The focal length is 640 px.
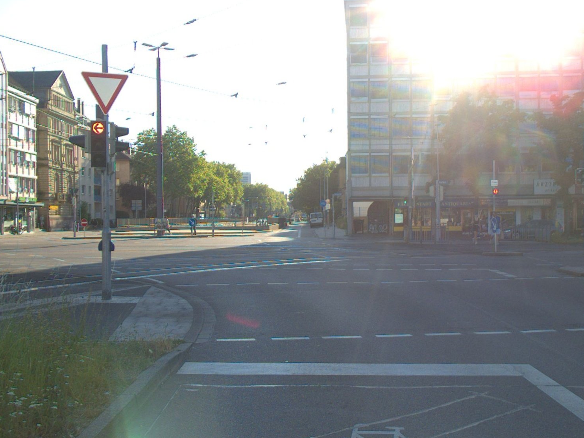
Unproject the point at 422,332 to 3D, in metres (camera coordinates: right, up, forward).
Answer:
(1.74, -1.45, 8.45)

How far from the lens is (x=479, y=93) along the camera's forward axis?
48154 mm

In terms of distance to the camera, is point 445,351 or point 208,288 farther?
point 208,288

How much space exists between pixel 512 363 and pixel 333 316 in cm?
350

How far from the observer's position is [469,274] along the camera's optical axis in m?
16.8

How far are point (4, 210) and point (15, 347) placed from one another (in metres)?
75.0

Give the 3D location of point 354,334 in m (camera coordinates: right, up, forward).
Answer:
(0.83, -1.46, 8.41)

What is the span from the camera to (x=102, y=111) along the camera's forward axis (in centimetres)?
1174

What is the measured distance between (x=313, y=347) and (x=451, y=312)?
11.7 feet

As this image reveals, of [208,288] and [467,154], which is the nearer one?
[208,288]

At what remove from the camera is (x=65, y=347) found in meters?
5.65

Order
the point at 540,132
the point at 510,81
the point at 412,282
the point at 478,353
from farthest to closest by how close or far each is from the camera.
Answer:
the point at 510,81 → the point at 540,132 → the point at 412,282 → the point at 478,353

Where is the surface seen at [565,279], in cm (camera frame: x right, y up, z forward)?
(660, -141, 1516)

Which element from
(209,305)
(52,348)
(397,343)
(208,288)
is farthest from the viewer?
(208,288)

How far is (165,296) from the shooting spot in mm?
12342

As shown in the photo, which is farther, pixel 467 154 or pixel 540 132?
pixel 467 154

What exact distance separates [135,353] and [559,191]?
47.8 m

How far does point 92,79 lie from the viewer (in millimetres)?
11595

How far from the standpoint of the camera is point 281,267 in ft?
62.4

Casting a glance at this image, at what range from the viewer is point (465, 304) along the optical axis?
37.2 ft

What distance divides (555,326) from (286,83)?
11.9 metres

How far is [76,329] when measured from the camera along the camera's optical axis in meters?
5.69

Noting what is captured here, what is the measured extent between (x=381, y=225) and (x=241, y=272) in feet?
136
